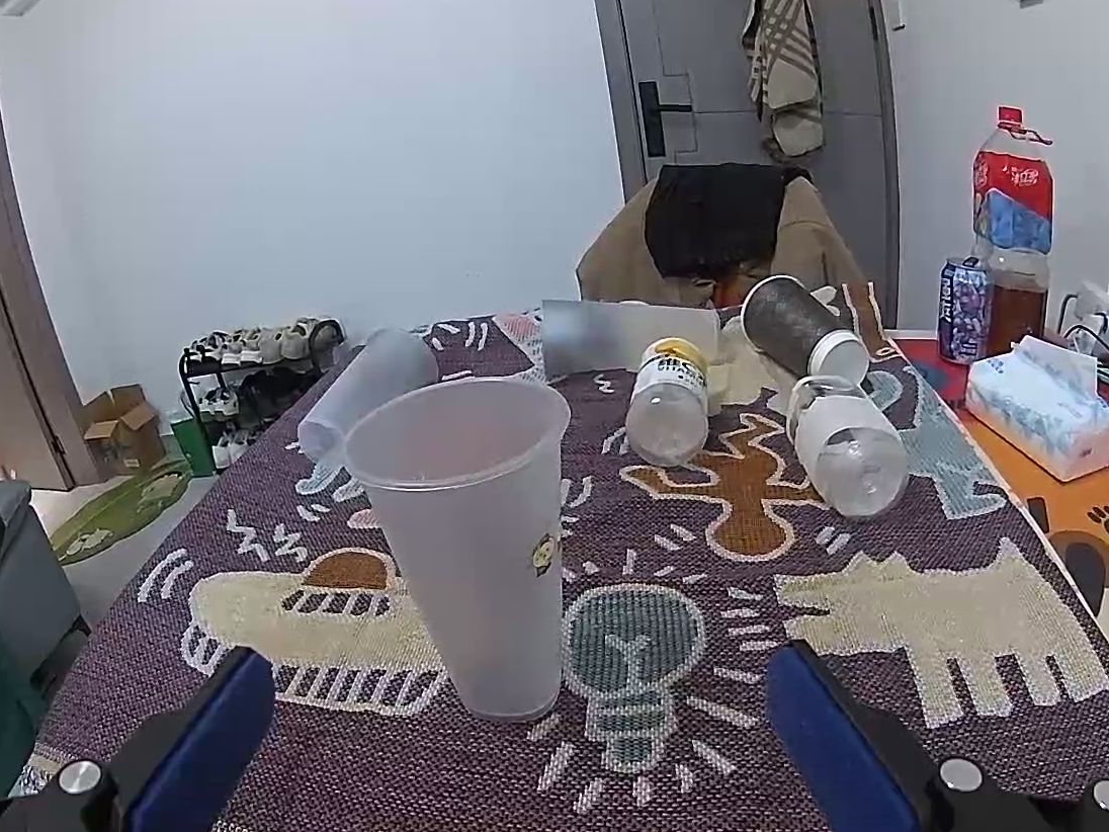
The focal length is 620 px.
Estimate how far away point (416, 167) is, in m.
1.84
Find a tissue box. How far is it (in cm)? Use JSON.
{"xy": [1036, 398], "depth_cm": 38.3}
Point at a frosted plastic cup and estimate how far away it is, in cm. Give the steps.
Pixel: (468, 429)
Endpoints: (449, 676), (459, 381)
Size in the image = sqrt((459 - 449)**2 + (676 - 381)**2) = 295 px
Actual size ~ 13.7 cm
Distance from the camera = focal length * actual size / size in the image = 620 * 13.7 / 295 = 28.8 cm
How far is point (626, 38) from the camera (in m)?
1.52
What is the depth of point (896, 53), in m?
1.30
